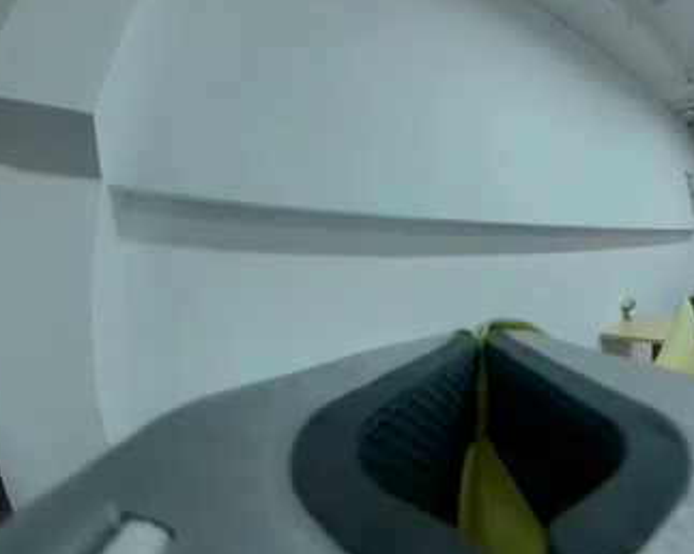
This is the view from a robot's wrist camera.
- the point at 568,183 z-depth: 1.440 meters.
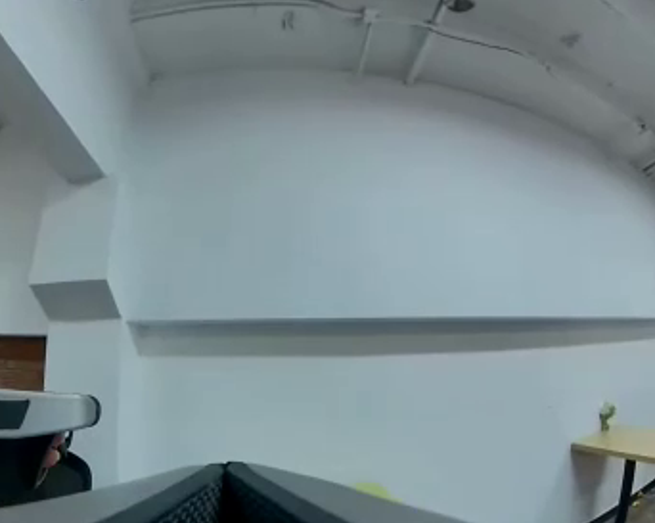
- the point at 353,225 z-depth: 1.376 meters.
